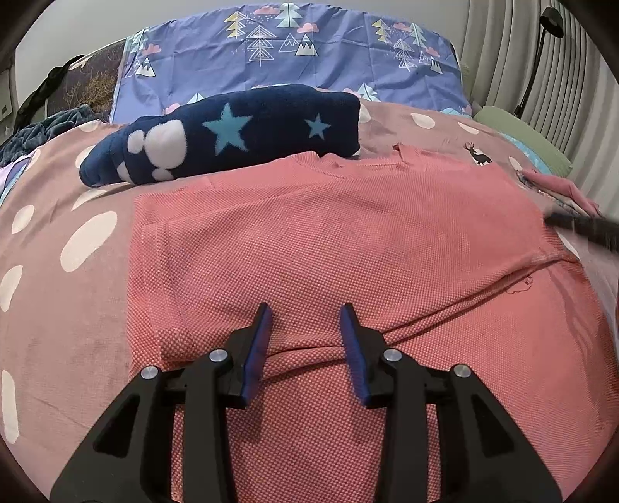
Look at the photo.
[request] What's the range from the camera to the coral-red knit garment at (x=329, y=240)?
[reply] approximately 13.7 cm
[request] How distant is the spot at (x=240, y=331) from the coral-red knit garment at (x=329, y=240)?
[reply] approximately 7.2 cm
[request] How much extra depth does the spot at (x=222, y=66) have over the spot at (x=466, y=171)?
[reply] approximately 38.1 cm
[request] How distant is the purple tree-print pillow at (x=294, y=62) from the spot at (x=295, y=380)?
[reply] approximately 91.0 cm
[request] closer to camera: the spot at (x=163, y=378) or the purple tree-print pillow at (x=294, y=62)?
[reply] the spot at (x=163, y=378)
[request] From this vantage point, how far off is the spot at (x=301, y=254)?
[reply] approximately 12.9 cm
